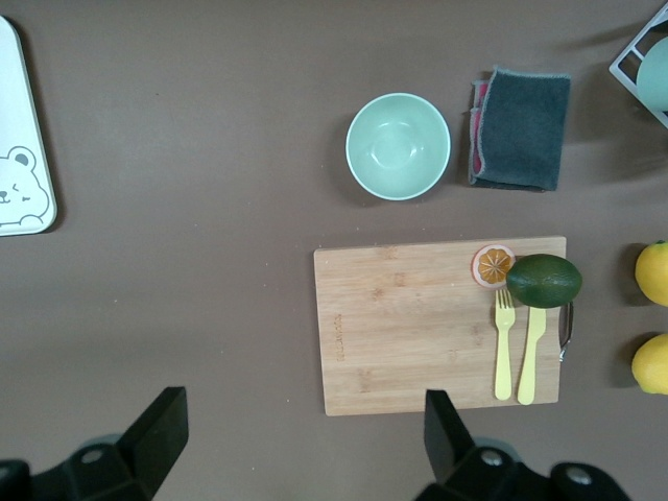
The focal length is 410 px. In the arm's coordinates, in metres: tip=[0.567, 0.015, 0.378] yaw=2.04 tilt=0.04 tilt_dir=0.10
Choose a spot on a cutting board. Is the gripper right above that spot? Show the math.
Cutting board: at (407, 328)
Spot straight below the gripper: (330, 253)
Error right in the image ≈ 0.103 m
Error up in the image ≈ -0.103 m
Image right, in the arm's axes = (cos(yaw), sin(yaw)) = (cos(2.04), sin(2.04)) = (-0.452, 0.892)
Image up, in the arm's axes = (-sin(yaw), cos(yaw)) = (-0.892, -0.452)
Move = error right × image right + error up × image up = 0.103 × (-0.452, 0.892) + (-0.103) × (-0.892, -0.452) = (0.045, 0.138) m
Target = tip + move = (0.567, 0.015) + (0.045, 0.138) = (0.612, 0.153) m
Length of the move = √(0.045² + 0.138²) = 0.145 m
Lined up (within 0.02 m)? 0.145 ≥ 0.02, so no
